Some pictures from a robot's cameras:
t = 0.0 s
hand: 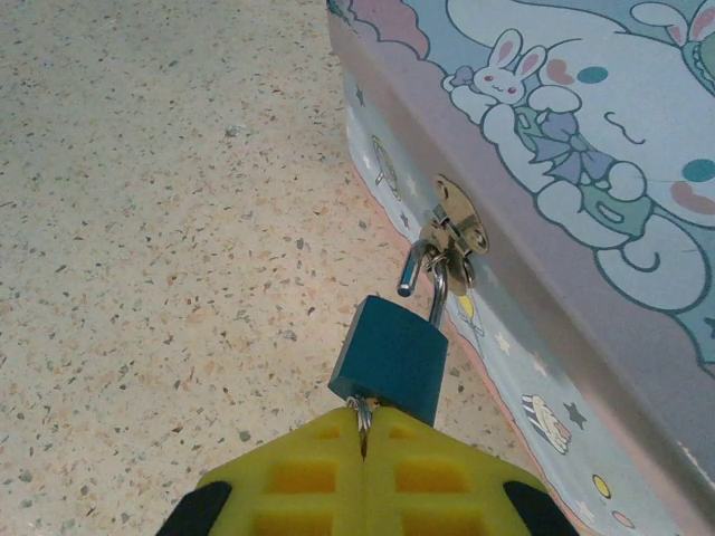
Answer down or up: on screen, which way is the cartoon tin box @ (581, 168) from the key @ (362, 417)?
up
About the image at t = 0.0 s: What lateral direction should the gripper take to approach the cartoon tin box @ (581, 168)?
right
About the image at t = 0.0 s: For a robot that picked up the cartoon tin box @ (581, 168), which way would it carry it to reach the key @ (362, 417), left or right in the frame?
left
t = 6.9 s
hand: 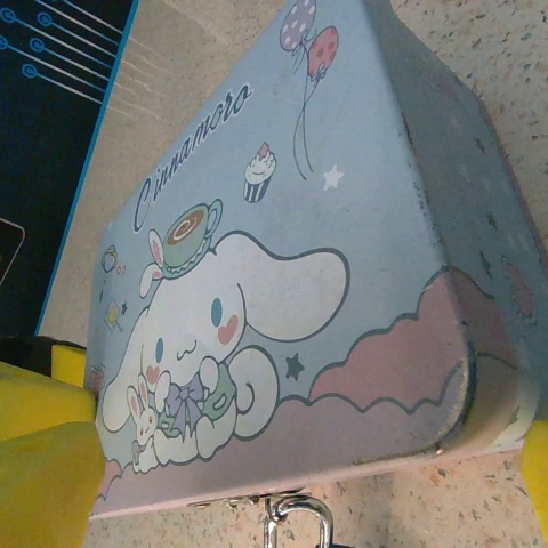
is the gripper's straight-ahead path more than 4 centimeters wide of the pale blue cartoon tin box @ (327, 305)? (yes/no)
no
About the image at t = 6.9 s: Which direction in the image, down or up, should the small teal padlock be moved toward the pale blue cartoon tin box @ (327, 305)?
up
